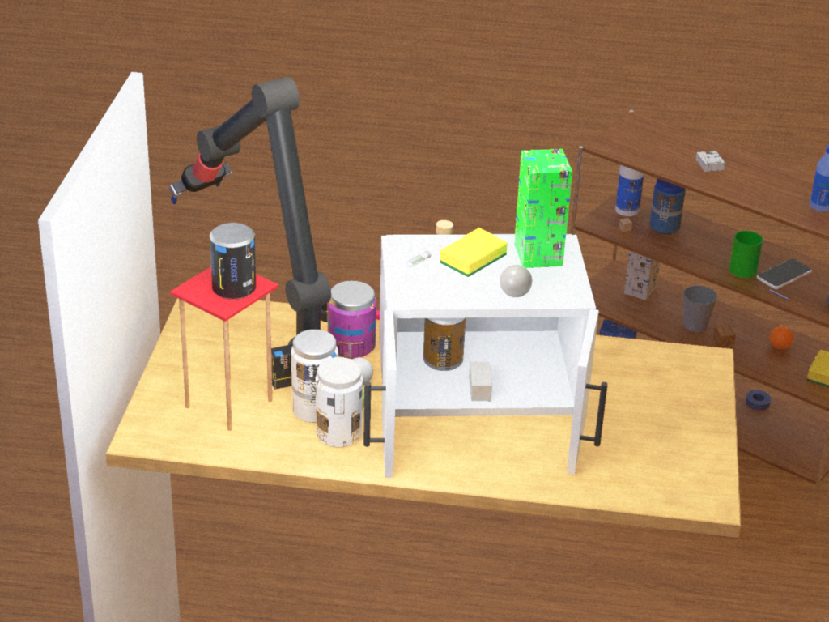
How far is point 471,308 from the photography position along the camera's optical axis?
2.765 metres

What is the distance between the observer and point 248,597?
12.521ft

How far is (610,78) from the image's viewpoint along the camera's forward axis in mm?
6123

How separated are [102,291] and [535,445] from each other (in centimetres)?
79.5

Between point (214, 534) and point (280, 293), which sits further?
point (280, 293)

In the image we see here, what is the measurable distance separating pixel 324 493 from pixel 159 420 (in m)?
1.317

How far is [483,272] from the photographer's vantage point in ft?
9.382

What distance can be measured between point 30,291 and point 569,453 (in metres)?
2.528

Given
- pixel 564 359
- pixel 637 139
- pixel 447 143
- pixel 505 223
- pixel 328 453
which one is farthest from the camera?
pixel 447 143

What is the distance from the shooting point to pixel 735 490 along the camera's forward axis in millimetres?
2751

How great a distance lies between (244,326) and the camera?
309.9cm

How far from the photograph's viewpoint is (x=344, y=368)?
9.059ft

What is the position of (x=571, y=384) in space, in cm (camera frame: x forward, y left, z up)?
(292.6, -28.1, -13.1)

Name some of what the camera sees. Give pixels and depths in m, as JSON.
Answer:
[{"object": "battery", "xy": [418, 259], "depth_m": 2.866}]

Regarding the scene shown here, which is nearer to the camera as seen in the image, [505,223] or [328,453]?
[328,453]

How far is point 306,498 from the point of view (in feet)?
13.484

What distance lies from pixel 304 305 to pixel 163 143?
2.825 metres

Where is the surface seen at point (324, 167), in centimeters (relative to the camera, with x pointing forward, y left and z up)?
(549.9, 30.3, 48.3)
